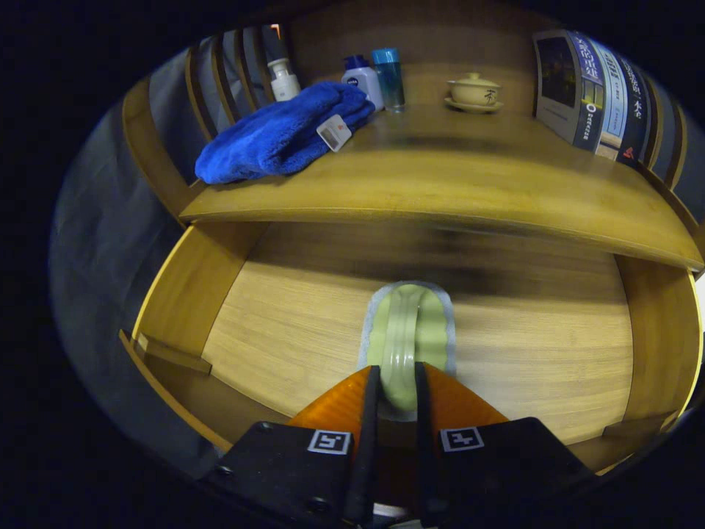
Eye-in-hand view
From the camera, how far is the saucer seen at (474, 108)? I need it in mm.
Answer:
The camera is 236 millimetres from the saucer seen at (474, 108).
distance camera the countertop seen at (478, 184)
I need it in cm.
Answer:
Roughly 13.3 centimetres from the viewpoint.
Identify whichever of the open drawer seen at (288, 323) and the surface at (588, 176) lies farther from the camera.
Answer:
The open drawer seen at (288, 323) lies farther out.
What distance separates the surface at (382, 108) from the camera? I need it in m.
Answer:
About 0.302 metres.
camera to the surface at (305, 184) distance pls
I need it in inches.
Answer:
About 7.1 inches.
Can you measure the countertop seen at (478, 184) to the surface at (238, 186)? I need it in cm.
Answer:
I'd say 22.3 centimetres.
